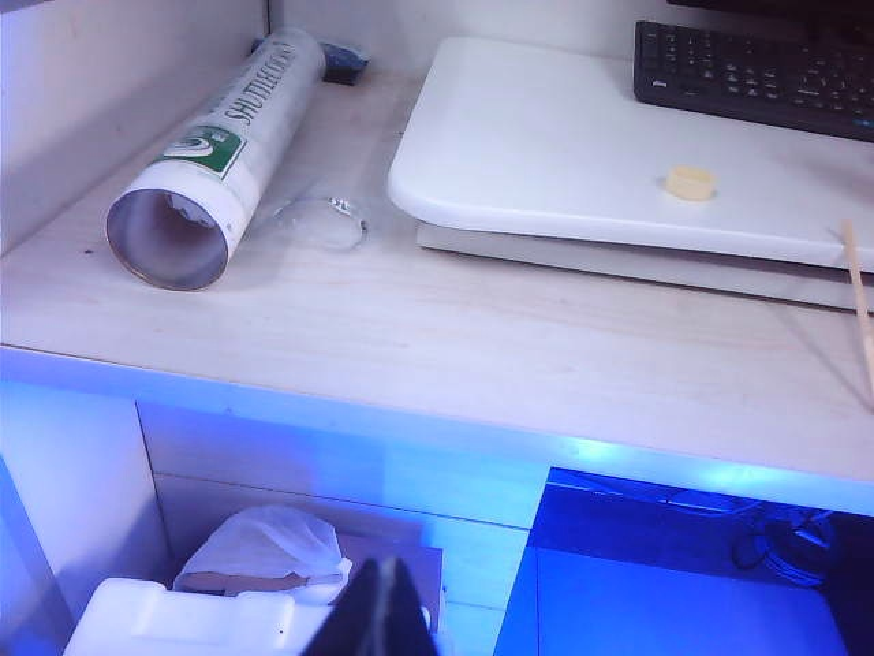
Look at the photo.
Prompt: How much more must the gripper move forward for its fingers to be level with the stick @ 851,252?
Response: 0.328 m forward.

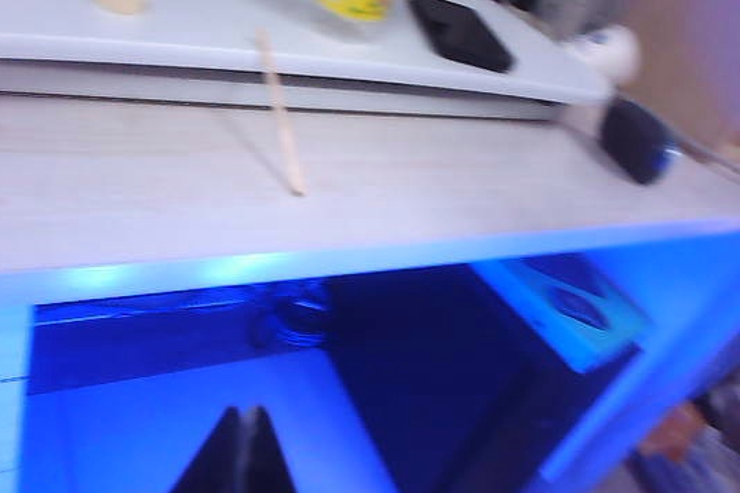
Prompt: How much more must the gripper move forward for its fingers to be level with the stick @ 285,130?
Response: 0.379 m forward.

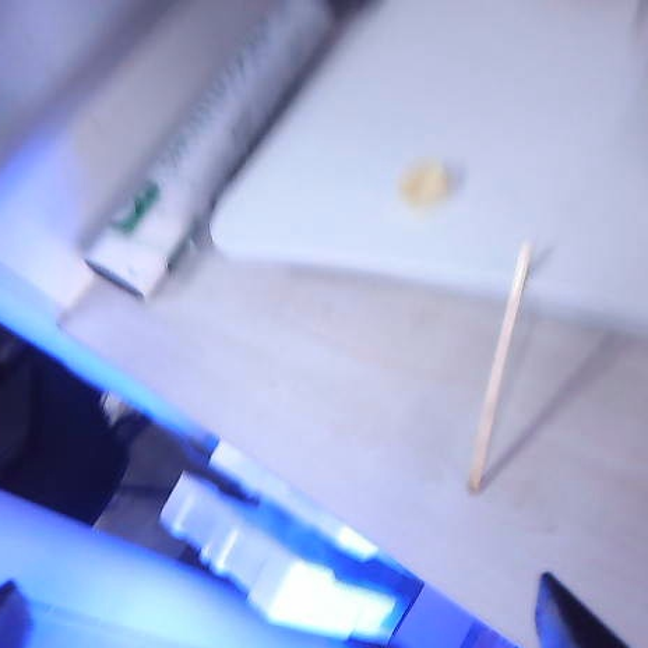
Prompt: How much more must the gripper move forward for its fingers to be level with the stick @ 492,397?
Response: 0.234 m forward.

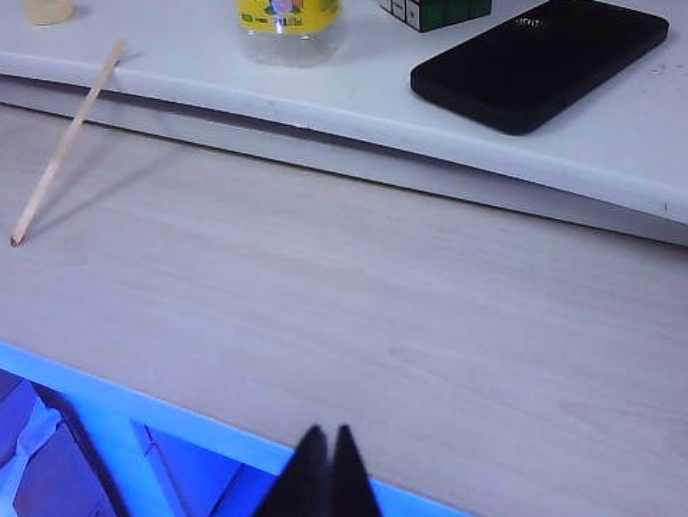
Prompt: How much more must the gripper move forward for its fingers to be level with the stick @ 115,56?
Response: 0.326 m forward.

